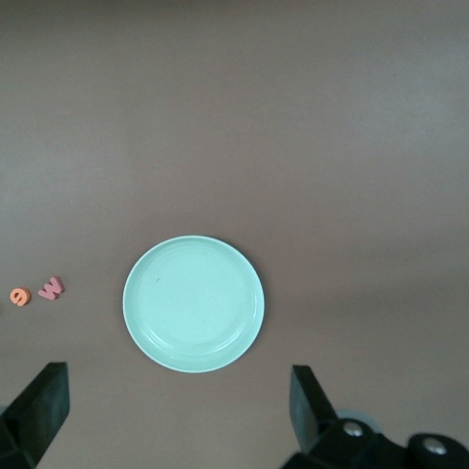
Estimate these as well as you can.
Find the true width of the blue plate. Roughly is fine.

I'd estimate 8 inches.

